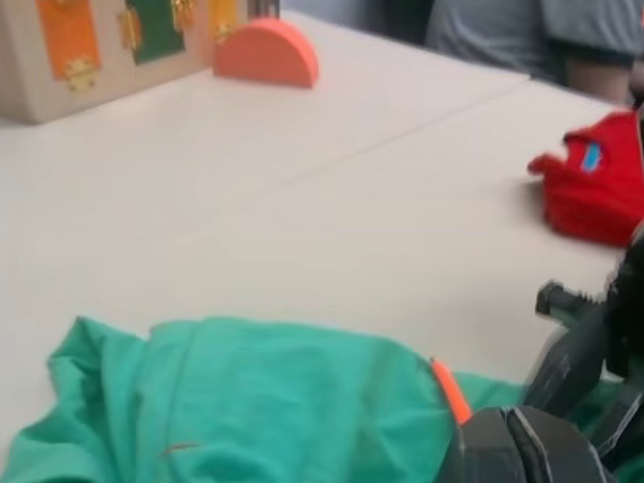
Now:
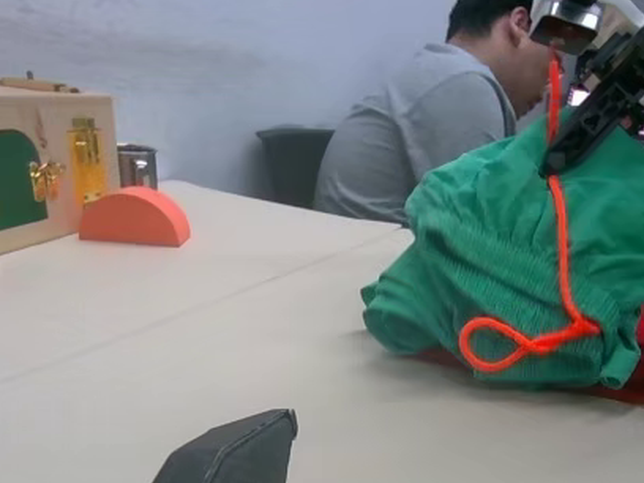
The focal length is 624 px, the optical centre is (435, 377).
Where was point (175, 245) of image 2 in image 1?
[308, 86]
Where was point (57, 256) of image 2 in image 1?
[196, 93]
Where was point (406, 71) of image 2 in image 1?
out of view
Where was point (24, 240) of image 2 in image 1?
[166, 74]
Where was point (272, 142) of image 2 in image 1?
out of view
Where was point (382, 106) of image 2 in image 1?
out of view
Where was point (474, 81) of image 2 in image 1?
out of view
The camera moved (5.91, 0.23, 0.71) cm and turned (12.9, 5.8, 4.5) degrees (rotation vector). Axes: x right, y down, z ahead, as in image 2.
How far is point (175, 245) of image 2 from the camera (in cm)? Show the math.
Match in image 1: (308, 86)
Lens distortion: small
Without the rotation = (308, 86) rotated by (-12.9, -5.8, -4.5) degrees = (236, 250)
Disparity in x = 236 - 175 = 61 px
Pixels from centre = 236 - 435 = -199 px
Depth = (focal length × move right - pixels from centre × move ahead) / disparity = (624 × 5.91 - (-199) × 0.71) / 61 = (3687.84 - (-141.29)) / 61 = 3829.13 / 61 = 62.8 cm
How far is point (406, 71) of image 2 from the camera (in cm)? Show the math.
Match in image 1: out of view, so can't triangulate
Estimated depth ≈ 101.1 cm
